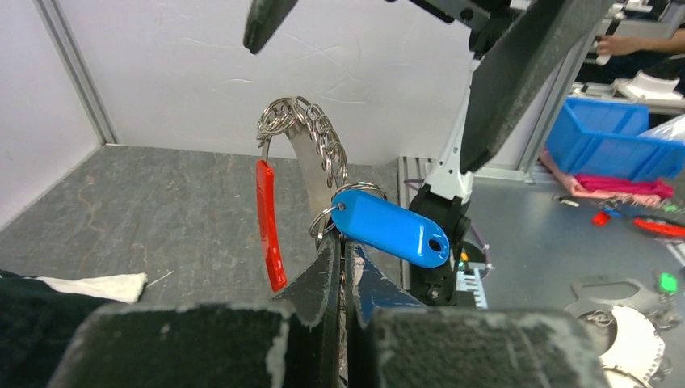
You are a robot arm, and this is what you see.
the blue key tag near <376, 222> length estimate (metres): 0.048
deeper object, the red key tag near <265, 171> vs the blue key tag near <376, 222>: red key tag
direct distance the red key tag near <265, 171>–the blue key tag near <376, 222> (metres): 0.098
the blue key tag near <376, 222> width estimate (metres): 0.017
